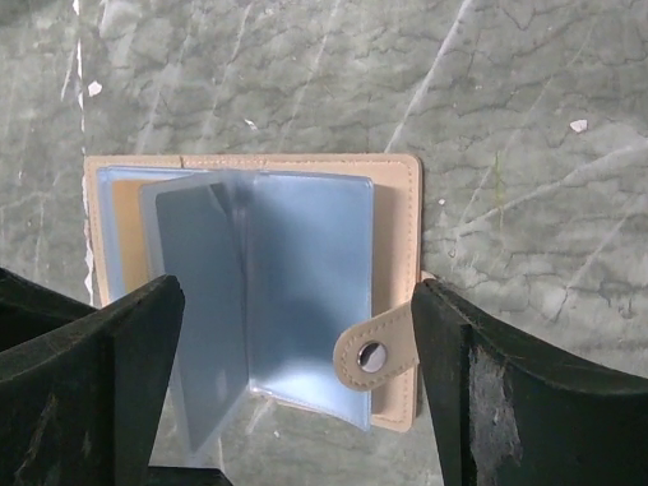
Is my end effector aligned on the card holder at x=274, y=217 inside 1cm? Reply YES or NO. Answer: NO
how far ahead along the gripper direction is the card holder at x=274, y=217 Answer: 44mm
